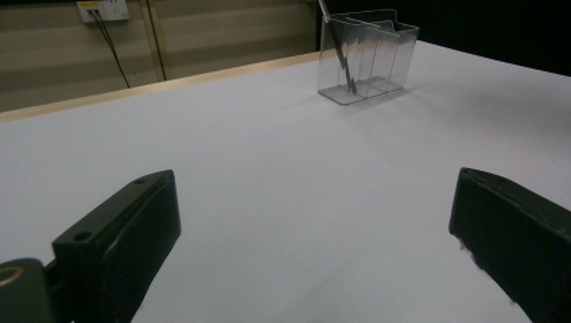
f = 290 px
In this picture, how far from the camera is pixel <132, 113> in m?

0.354

camera to pixel <292, 128> distance pls
(Unit: m)

0.333

Am I right that pixel <194, 214> is closer to the camera than pixel <465, 276>, or not? Answer yes or no.

No.

